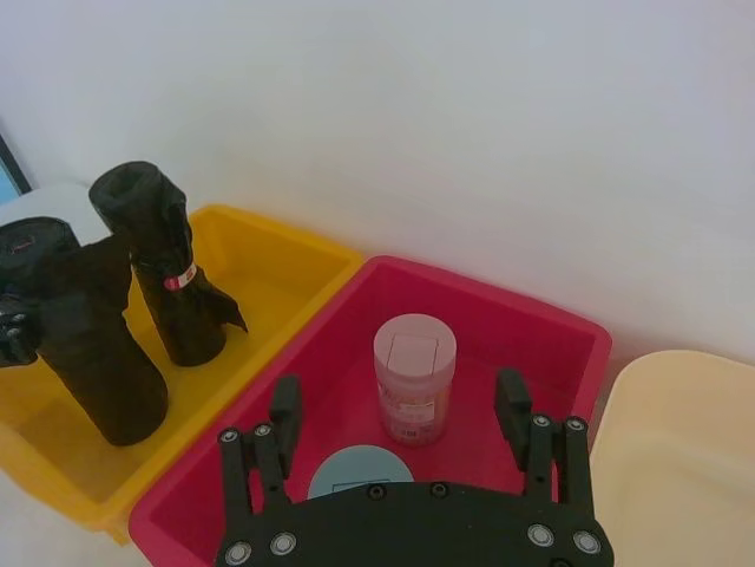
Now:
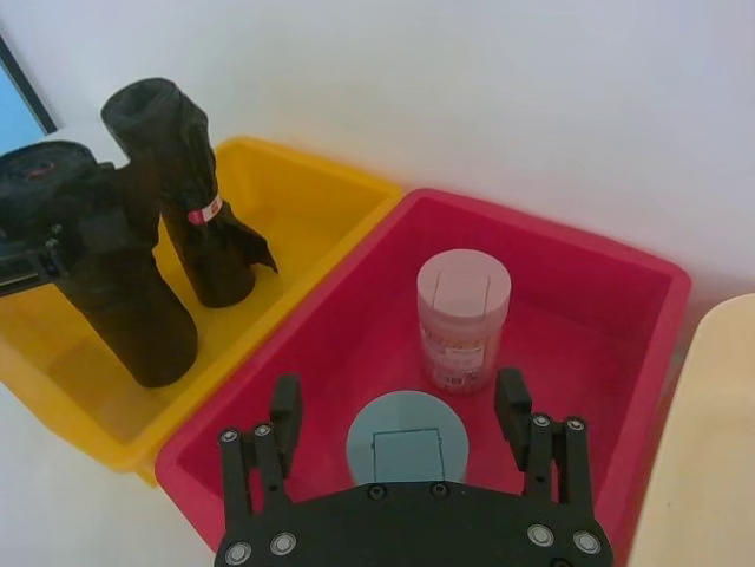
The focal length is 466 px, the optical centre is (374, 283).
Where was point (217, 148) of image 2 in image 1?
[192, 216]
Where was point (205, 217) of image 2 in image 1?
[181, 284]
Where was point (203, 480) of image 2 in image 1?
[174, 535]
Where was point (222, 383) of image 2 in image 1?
[194, 441]
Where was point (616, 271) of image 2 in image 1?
[550, 331]
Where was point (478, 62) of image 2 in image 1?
[425, 152]
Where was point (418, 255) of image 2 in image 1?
[375, 318]
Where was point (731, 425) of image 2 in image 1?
[655, 468]
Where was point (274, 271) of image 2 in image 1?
[244, 330]
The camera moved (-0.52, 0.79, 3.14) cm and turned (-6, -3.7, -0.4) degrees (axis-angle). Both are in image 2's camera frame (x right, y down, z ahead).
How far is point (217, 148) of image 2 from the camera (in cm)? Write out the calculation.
In image 1: (192, 216)
Lens distortion: small
Without the rotation = (192, 216) rotated by (6, 3.7, 0.4) degrees = (223, 166)
Disparity in y = 166 - 148 = 18 px
Pixels from centre = 166 - 283 = -117 px
Depth = (focal length * move down - pixels from centre * move ahead) / disparity = (466 * 0.79 - (-117) * 3.14) / 18 = (368.14 - (-367.38)) / 18 = 735.52 / 18 = 40.9 cm
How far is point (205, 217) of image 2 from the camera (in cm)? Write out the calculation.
In image 1: (181, 284)
Lens distortion: small
Without the rotation = (181, 284) rotated by (6, 3.7, 0.4) degrees = (215, 234)
Disparity in y = 234 - 217 = 17 px
Pixels from centre = 234 - 283 = -49 px
Depth = (focal length * move down - pixels from centre * move ahead) / disparity = (466 * 0.79 - (-49) * 3.14) / 17 = (368.14 - (-153.86)) / 17 = 522 / 17 = 30.7 cm
